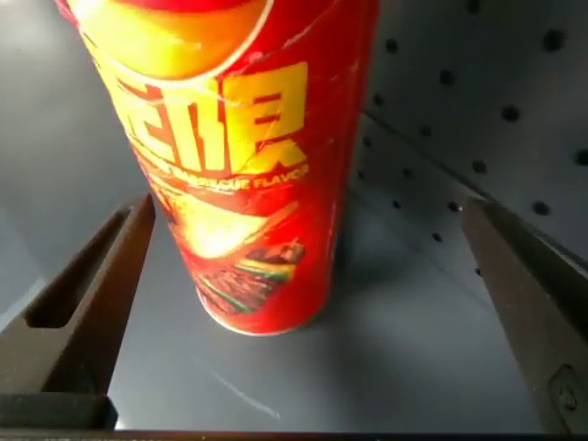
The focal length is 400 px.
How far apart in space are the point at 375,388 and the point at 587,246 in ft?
0.315

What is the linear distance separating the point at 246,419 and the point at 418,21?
16.7 cm

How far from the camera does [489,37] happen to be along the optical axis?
120 mm

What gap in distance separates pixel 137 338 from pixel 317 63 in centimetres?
16.1

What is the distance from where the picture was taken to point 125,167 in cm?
24.0

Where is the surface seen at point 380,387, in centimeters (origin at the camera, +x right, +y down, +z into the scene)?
(3.7, 7.1, 17.1)

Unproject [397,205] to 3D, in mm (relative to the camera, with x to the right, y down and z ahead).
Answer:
(52, -8, 201)

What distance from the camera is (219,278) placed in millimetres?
138

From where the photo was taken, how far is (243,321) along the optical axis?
16.7 centimetres

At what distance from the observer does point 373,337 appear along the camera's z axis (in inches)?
7.18

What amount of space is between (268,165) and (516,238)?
63 millimetres

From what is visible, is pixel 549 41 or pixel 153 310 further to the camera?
pixel 153 310

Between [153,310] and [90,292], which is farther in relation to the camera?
[153,310]

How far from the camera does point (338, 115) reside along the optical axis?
0.311 ft

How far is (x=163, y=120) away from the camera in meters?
0.083

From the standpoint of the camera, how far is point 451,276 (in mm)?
194

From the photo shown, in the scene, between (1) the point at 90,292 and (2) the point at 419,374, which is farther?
(2) the point at 419,374
